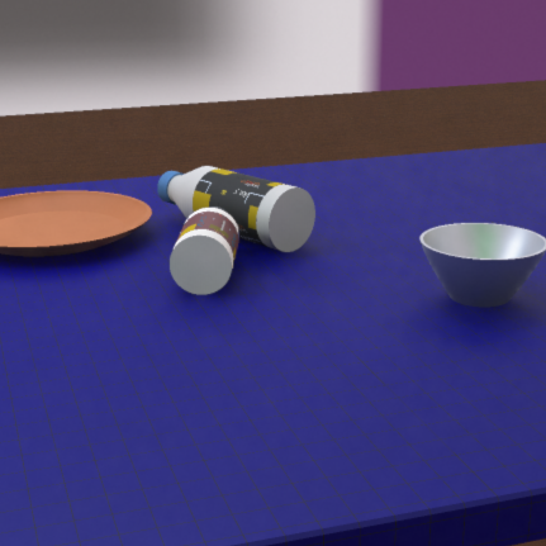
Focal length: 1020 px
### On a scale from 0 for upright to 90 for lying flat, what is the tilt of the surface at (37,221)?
about 90°

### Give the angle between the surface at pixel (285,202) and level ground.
about 89°

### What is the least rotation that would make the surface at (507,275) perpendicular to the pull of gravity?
about 63°

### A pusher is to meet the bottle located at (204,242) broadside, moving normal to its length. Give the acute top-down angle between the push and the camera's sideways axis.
about 3°

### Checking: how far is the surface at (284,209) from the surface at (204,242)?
about 11.4 centimetres

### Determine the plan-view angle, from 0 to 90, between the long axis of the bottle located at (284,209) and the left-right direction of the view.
about 46°

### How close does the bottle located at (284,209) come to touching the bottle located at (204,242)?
about 0.6 centimetres

